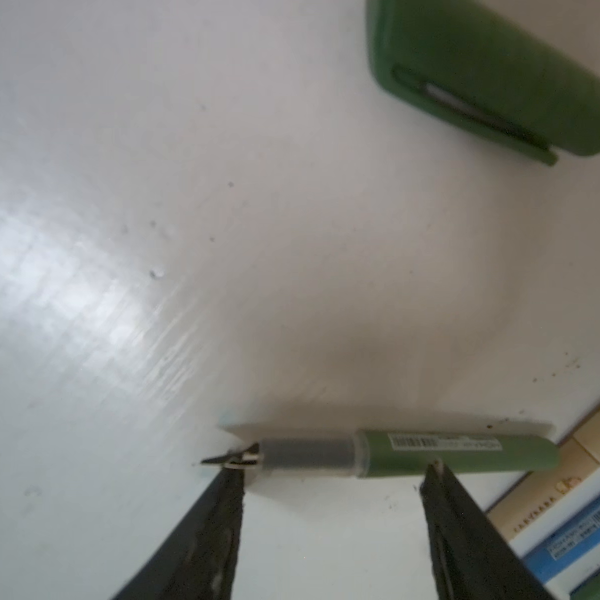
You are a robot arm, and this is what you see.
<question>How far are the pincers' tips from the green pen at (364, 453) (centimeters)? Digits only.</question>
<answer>1.2</answer>
